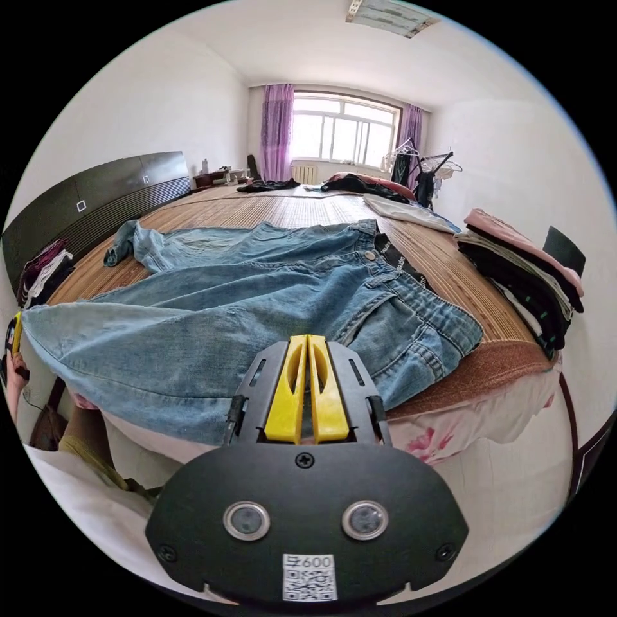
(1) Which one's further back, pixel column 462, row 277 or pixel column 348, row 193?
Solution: Pixel column 348, row 193.
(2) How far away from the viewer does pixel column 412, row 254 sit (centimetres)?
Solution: 42.4cm.
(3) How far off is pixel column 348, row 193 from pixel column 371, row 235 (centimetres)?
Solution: 99.2cm.
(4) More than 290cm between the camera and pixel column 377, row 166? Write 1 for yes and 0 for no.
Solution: 1
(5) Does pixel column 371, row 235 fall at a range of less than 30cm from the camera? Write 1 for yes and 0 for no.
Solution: 0
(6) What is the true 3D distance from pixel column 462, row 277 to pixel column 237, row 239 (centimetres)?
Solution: 64.3cm.
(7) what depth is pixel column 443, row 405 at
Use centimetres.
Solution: 15.2cm.
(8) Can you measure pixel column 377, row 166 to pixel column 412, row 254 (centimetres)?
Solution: 540.0cm.
